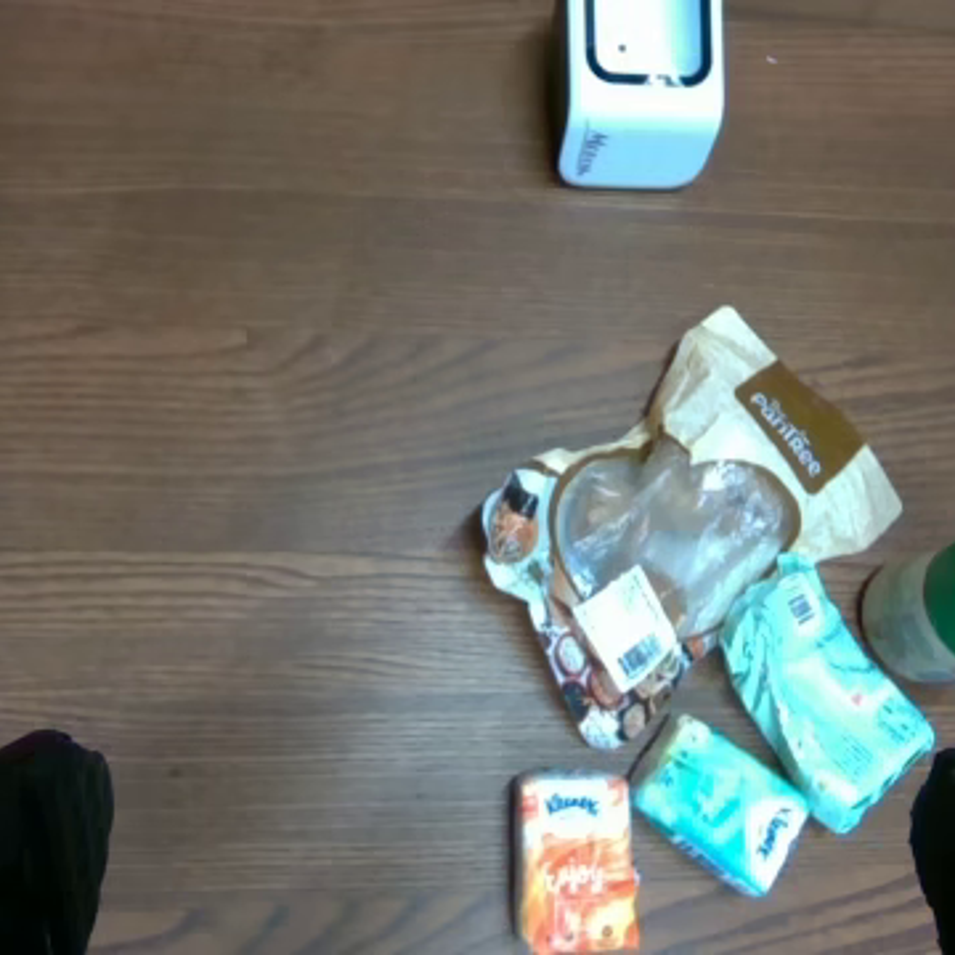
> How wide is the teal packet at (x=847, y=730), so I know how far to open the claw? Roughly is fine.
7cm
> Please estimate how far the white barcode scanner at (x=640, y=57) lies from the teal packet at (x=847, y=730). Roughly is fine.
37cm
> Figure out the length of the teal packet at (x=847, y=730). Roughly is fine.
11cm
